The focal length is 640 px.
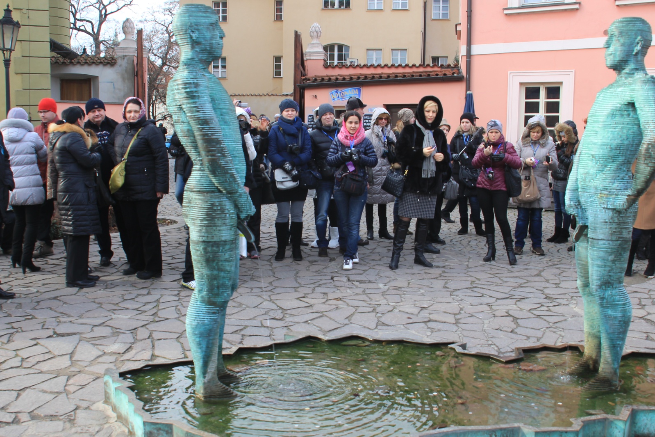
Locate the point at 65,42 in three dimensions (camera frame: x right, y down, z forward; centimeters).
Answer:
(-897, -604, 2248)

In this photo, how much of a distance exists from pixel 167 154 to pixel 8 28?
302 inches

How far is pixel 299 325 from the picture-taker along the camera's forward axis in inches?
219

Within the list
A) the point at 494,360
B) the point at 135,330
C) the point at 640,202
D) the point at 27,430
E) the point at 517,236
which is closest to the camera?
the point at 27,430

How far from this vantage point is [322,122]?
334 inches

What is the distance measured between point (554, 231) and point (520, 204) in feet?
5.72

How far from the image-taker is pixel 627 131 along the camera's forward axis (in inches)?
150

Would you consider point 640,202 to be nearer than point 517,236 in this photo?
Yes

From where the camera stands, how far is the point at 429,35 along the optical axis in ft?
122

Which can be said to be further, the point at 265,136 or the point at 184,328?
the point at 265,136

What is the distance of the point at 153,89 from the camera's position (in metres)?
37.1

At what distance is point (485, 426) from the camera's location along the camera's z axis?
10.4 feet

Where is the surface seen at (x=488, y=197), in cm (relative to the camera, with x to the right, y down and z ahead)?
(214, -27, 853)

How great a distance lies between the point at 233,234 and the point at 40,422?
1537 millimetres

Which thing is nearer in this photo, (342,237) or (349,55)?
(342,237)

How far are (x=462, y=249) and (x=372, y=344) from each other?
4773 millimetres

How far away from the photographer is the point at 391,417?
3551mm

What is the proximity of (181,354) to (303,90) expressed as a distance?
1847 cm

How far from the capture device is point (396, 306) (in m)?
6.20

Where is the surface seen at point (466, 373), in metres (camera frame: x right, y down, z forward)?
(0.91, 1.01, 4.18)

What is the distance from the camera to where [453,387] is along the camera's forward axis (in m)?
3.95

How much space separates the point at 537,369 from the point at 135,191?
15.4 feet

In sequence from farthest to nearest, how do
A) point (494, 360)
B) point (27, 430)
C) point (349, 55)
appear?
point (349, 55) → point (494, 360) → point (27, 430)
